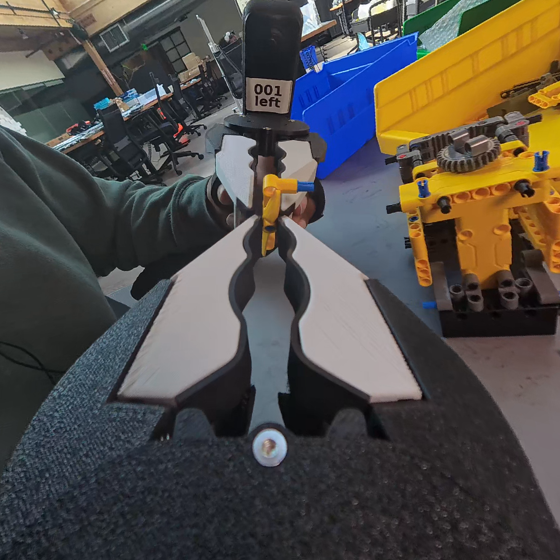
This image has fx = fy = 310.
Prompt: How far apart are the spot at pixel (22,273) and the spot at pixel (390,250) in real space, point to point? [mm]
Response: about 310 mm

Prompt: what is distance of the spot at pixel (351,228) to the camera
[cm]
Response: about 33.2 cm

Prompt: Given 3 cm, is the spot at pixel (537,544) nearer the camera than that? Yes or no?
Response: no

